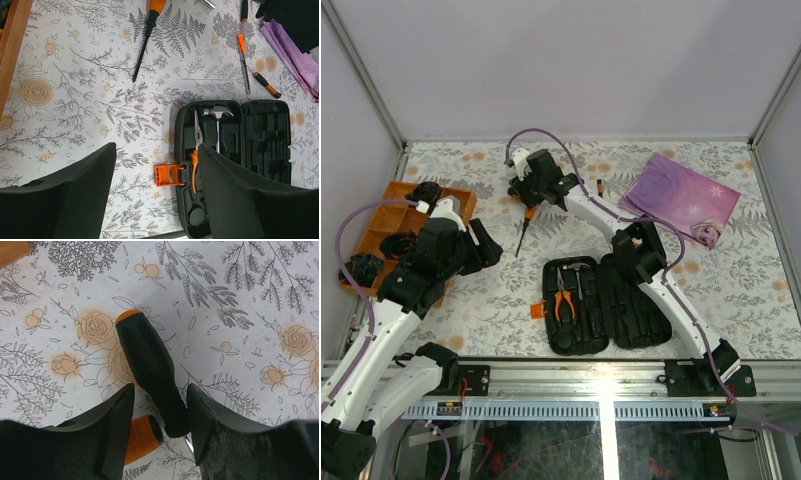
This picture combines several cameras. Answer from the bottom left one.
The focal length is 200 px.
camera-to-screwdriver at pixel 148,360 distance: 13.2 cm
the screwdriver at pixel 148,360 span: 9.6 cm
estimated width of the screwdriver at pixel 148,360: 2.9 cm
